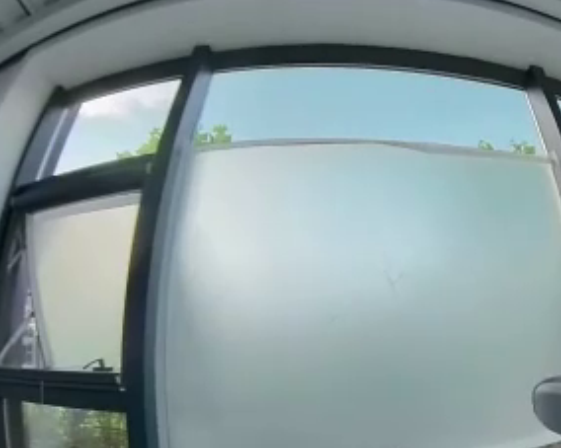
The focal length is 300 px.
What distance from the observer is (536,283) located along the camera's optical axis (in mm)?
816

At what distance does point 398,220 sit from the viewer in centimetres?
102.0

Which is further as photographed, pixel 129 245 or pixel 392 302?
pixel 129 245

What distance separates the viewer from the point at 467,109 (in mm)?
1217

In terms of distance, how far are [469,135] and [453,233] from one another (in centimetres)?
51.3

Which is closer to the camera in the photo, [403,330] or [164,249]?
[403,330]

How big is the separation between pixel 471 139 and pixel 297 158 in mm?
744

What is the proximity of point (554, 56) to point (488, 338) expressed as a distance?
1.52 metres

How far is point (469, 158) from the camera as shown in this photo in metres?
1.09

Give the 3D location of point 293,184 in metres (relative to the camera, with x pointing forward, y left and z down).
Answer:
(1.156, -0.045, -0.146)

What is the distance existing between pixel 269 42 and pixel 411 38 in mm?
664

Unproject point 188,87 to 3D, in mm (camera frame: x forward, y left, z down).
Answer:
(1356, 410, -588)

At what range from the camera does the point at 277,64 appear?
4.802 ft

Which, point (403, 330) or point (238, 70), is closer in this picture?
point (403, 330)

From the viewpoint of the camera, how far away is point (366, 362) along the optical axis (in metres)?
0.83

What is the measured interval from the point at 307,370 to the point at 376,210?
60.6 centimetres

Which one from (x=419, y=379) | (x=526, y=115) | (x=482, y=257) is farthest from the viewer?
(x=526, y=115)

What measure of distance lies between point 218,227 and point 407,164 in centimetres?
74.8

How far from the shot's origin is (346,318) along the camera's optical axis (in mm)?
903

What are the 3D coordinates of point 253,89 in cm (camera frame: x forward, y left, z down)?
(144.2, 14.1, -61.7)

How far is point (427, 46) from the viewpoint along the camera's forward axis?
1.32 meters

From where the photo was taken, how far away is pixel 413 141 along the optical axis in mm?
1169

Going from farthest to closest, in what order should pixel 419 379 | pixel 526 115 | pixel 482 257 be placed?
pixel 526 115 → pixel 482 257 → pixel 419 379
